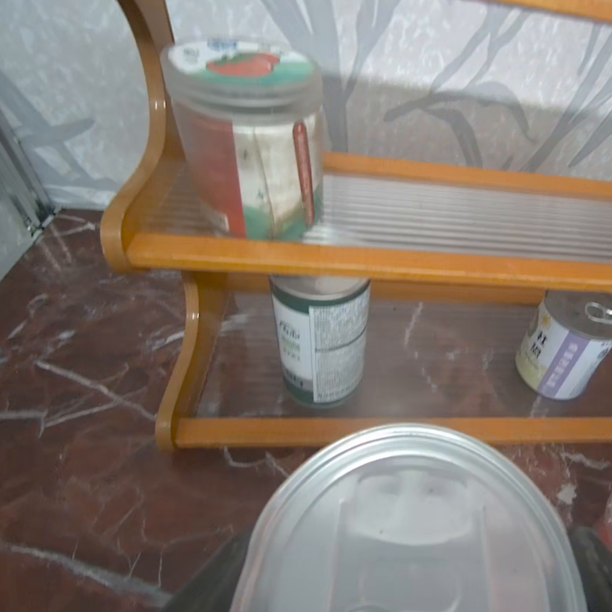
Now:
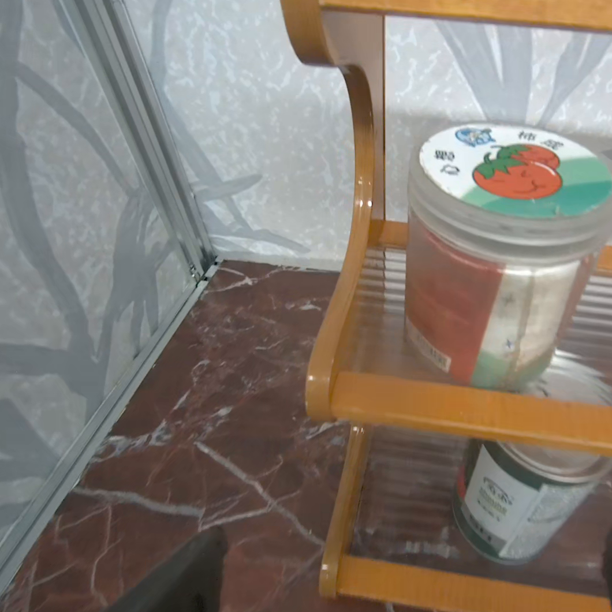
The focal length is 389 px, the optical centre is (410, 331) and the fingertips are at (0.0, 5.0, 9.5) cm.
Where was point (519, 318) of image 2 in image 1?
[259, 171]
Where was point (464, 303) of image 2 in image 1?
[220, 163]
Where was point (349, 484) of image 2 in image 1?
[184, 363]
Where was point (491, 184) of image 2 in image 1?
[218, 69]
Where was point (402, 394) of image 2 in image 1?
[188, 244]
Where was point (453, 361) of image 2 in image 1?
[229, 218]
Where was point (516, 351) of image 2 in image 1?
[269, 202]
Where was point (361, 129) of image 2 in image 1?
[144, 44]
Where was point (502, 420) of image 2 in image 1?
[266, 255]
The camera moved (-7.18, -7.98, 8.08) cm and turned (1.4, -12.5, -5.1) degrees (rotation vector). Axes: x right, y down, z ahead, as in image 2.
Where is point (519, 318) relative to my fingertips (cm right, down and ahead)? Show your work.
Match in image 1: (259, 171)
Lens distortion: small
Without the rotation = (259, 171) rotated by (-1.4, 12.5, 5.1) degrees = (364, 182)
Shift in x = 364 - 519 = -155 px
Pixels from centre = 364 - 410 = -46 px
Depth = (focal length · move right - pixels from centre · move ahead) / shift = (389 · (-7.18) - (-46) · 8.08) / (-155) = (-2793.02 - (-371.68)) / (-155) = -2421.34 / (-155) = 15.6 cm
Right of the camera = (x - centre x) · depth / focal length = (519 - 410) · 15.6 / 389 = 4.4 cm
Down from the camera = (y - centre y) · depth / focal length = (318 - 331) · 15.6 / 389 = -0.5 cm
Offset = (right, down, depth) - fingertips = (4.4, -0.5, 15.6) - (0.0, 5.0, 9.5) = (4.4, -5.5, 6.1) cm
Would the fingertips close on that exact spot? no
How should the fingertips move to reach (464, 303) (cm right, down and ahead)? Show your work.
Match in image 1: (220, 163)
Lens distortion: small
Without the rotation = (220, 163) rotated by (-1.4, 12.5, 5.1) degrees = (331, 174)
Shift in x = 331 - 464 = -133 px
Pixels from centre = 331 - 410 = -79 px
Depth = (focal length · move right - pixels from centre · move ahead) / shift = (389 · (-7.18) - (-79) · 8.08) / (-133) = (-2793.02 - (-638.32)) / (-133) = -2154.7 / (-133) = 16.2 cm
Right of the camera = (x - centre x) · depth / focal length = (464 - 410) · 16.2 / 389 = 2.2 cm
Down from the camera = (y - centre y) · depth / focal length = (303 - 331) · 16.2 / 389 = -1.2 cm
Offset = (right, down, depth) - fingertips = (2.2, -1.2, 16.2) - (0.0, 5.0, 9.5) = (2.2, -6.2, 6.7) cm
Would the fingertips close on that exact spot? no
